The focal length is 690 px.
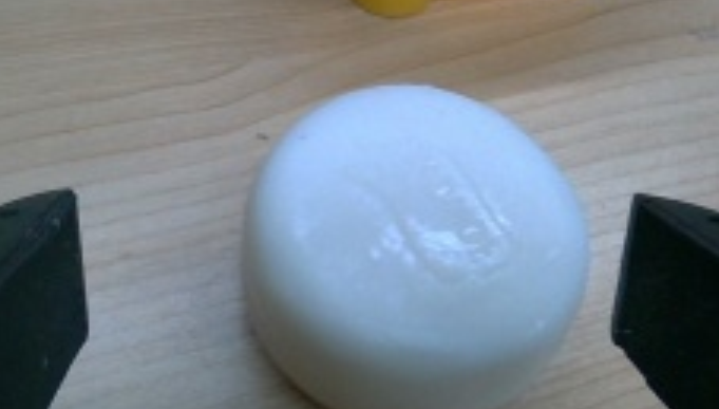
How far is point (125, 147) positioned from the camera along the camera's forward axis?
0.165 m

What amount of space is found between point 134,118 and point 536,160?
3.87 inches

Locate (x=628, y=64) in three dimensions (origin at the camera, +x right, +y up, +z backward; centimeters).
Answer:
(7.8, 4.1, -21.0)

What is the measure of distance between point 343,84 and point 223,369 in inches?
3.38

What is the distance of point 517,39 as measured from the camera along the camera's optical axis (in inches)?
8.21

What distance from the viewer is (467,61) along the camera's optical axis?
20.0 cm

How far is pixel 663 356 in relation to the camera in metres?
0.088

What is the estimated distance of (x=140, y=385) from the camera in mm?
136

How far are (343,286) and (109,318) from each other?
0.190 feet

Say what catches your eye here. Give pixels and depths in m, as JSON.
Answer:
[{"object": "puck", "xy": [416, 252], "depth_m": 0.120}]

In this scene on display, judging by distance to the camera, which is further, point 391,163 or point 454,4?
point 454,4

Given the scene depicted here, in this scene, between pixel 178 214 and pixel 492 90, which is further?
pixel 492 90

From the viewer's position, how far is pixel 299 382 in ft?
0.423

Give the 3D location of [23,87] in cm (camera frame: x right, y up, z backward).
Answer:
(-8.8, 3.1, -17.0)

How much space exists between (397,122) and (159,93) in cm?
7.4

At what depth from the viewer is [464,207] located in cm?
12.6

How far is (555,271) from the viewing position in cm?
12.4

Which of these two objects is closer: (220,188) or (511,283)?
(511,283)
